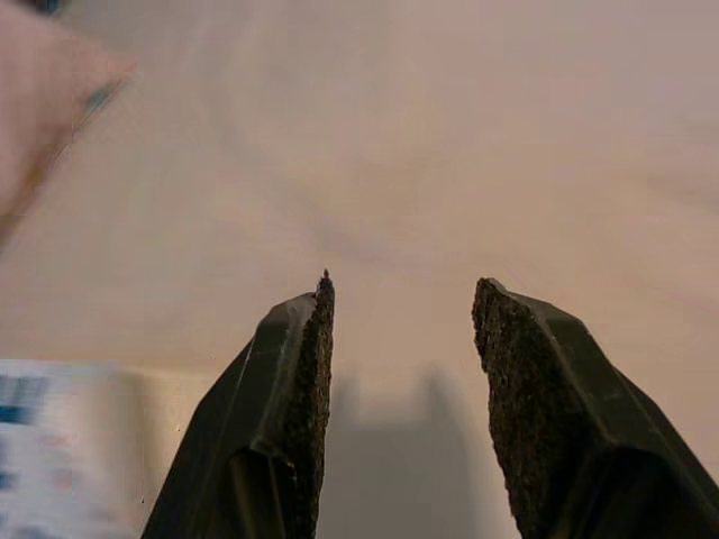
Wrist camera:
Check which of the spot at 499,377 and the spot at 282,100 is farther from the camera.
The spot at 282,100.
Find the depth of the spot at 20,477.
20.8cm.
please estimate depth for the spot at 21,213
42.7cm.
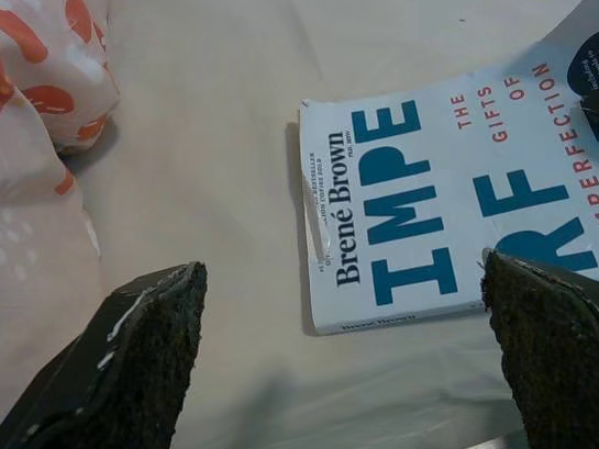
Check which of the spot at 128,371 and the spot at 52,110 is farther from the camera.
The spot at 52,110.
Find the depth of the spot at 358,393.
21.5cm.
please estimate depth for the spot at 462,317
21.2cm.
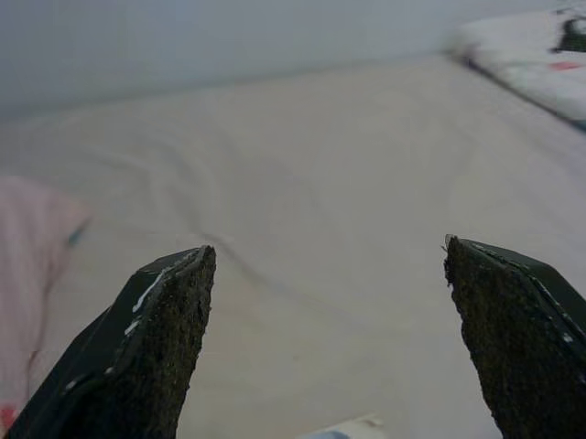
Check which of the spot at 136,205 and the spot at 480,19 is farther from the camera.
The spot at 480,19.
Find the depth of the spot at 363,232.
49.0cm.
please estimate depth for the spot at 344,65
87.2cm.
